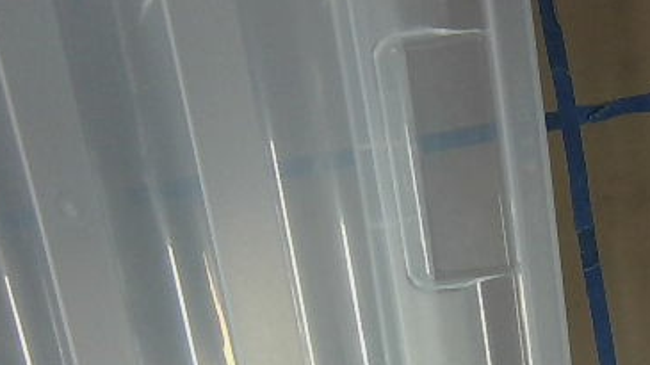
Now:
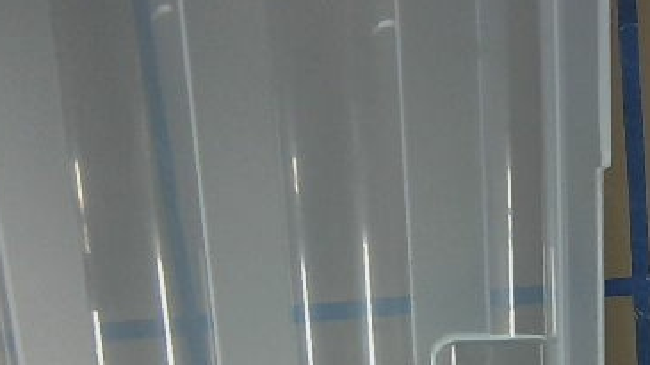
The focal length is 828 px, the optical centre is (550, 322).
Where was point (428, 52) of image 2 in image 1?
out of view
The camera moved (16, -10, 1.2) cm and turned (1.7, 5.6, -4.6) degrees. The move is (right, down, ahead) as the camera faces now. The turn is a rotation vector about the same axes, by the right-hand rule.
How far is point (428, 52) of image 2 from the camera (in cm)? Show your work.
In image 1: out of view, so can't triangulate
Depth by eye ~ 42.1 cm
